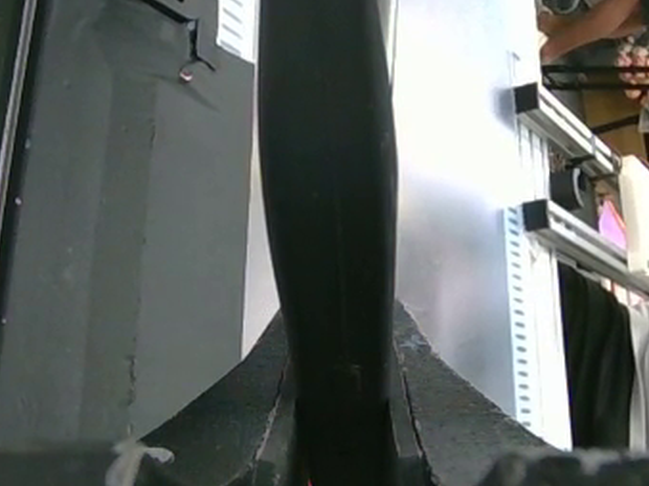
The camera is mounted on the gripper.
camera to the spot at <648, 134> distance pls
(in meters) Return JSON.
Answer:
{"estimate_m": 3.267}
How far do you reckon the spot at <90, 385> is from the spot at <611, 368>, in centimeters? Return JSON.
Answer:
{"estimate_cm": 86.4}
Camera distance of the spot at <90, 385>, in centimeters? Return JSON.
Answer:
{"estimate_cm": 31.9}
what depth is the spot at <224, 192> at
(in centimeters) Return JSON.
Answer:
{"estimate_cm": 39.9}
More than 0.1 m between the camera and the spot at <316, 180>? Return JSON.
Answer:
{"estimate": false}
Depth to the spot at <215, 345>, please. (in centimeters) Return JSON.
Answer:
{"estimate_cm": 37.7}
